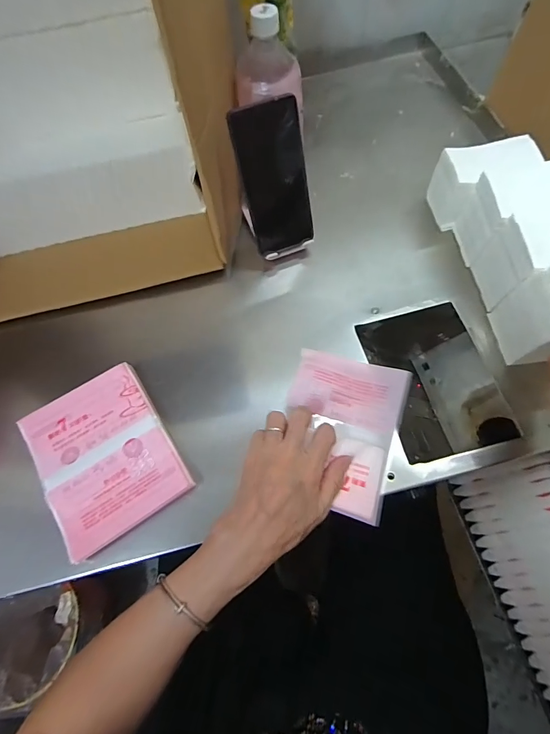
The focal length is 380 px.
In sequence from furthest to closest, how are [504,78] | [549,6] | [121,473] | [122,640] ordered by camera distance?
[504,78] → [549,6] → [121,473] → [122,640]

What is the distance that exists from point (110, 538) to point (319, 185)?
526 millimetres

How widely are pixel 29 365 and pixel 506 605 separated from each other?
2.255 feet

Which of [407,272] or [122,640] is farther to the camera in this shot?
[407,272]

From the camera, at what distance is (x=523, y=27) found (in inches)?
18.85

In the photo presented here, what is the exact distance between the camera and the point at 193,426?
790mm

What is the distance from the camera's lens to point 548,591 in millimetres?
395

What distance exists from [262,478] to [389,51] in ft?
2.528

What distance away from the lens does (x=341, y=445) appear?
386mm

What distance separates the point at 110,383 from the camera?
41.8cm

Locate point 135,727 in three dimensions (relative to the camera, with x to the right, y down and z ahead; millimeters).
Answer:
(-106, 275, 289)

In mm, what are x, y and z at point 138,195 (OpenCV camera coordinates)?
(-174, -218, 481)

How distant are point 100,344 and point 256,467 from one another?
413 millimetres

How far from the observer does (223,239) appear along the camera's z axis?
46.3 centimetres

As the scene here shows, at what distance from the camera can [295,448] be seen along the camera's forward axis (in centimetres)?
34.9

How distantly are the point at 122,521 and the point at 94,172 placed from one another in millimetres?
406

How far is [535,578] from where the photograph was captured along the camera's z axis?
0.403 m

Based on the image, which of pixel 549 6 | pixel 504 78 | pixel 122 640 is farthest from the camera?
pixel 504 78

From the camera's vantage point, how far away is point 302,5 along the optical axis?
1.939 ft

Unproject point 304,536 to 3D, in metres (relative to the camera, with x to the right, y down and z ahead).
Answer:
(0.026, 0.149, 0.334)

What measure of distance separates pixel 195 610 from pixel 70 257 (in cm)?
47.4

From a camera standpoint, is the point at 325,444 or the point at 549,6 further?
the point at 549,6

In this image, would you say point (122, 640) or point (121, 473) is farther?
point (121, 473)
